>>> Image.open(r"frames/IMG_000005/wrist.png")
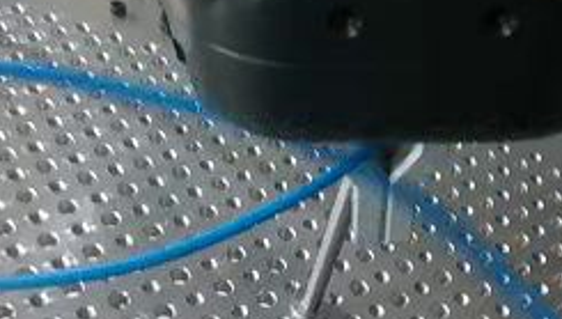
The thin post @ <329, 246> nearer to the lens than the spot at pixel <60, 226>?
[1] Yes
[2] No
[1] Yes
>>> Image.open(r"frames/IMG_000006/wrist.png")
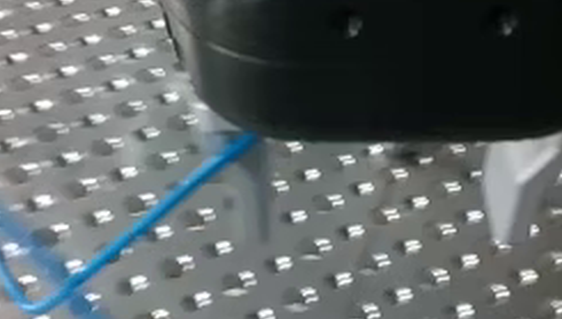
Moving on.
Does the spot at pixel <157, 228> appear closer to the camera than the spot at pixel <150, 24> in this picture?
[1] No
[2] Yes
[2] Yes
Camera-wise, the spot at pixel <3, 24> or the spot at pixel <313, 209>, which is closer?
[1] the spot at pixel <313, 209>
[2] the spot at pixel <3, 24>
[1] the spot at pixel <313, 209>
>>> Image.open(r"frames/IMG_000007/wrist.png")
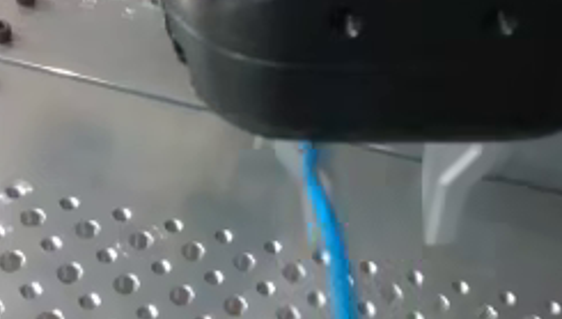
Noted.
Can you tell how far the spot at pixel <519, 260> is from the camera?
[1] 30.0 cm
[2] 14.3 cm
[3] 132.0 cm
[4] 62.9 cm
[1] 30.0 cm
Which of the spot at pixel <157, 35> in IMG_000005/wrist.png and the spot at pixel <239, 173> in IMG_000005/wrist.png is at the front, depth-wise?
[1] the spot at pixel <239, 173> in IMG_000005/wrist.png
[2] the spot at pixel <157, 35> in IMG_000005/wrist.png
[1] the spot at pixel <239, 173> in IMG_000005/wrist.png
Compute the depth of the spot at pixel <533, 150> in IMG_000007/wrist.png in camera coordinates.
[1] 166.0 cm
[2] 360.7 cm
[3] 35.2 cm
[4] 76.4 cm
[3] 35.2 cm
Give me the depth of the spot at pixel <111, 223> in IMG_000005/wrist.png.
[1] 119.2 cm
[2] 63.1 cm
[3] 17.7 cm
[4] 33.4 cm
[4] 33.4 cm
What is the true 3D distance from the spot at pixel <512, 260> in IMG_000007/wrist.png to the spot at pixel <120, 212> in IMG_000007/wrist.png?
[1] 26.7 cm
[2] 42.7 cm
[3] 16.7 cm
[3] 16.7 cm
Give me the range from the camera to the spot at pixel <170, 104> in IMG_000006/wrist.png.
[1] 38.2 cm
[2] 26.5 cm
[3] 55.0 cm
[2] 26.5 cm
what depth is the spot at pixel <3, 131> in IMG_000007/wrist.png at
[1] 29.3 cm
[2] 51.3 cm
[1] 29.3 cm
